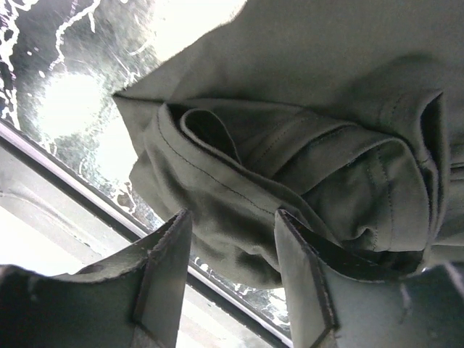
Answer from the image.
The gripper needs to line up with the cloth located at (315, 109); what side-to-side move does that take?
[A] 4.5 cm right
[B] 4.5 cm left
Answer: A
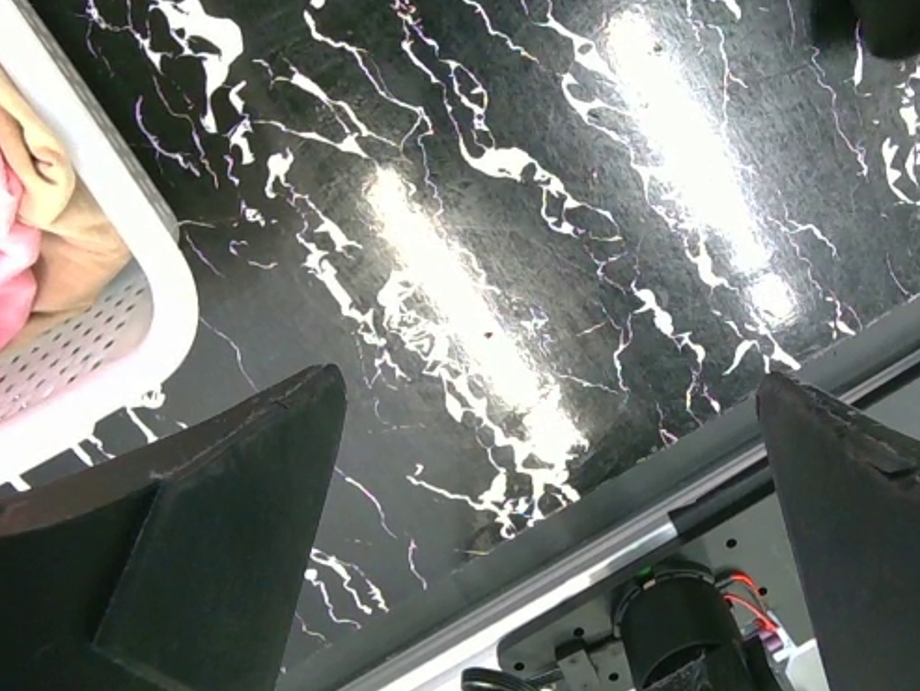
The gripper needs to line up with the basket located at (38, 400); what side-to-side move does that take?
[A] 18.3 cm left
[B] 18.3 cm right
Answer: A
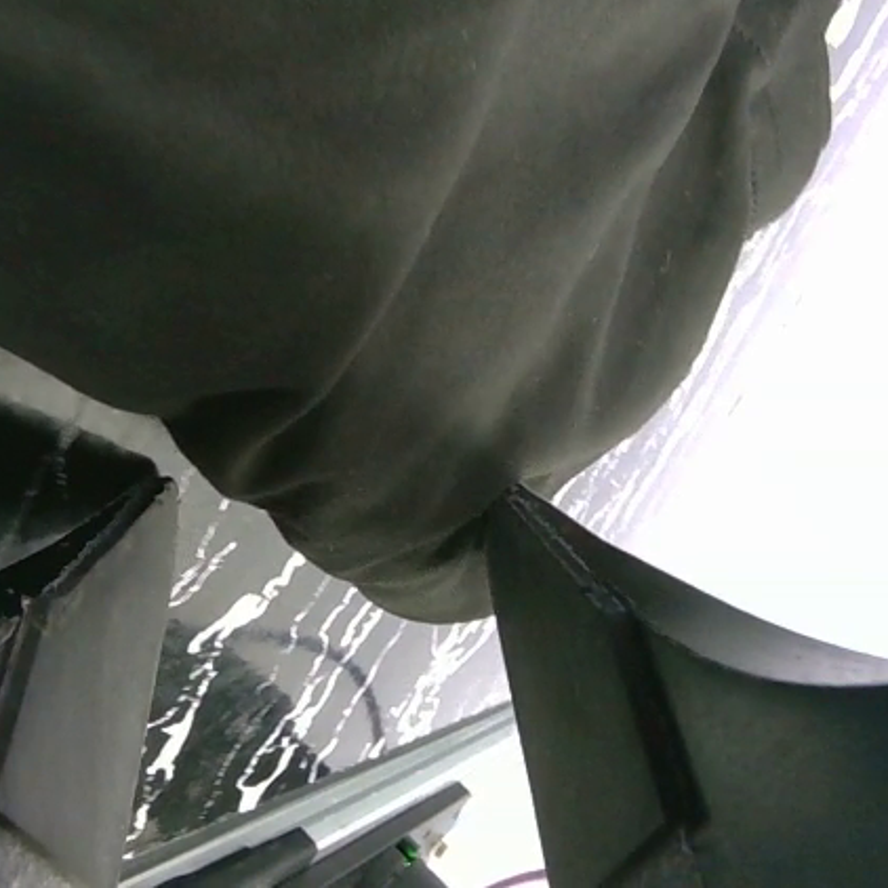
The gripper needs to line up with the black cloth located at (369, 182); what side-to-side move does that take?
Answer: 0.6 cm right.
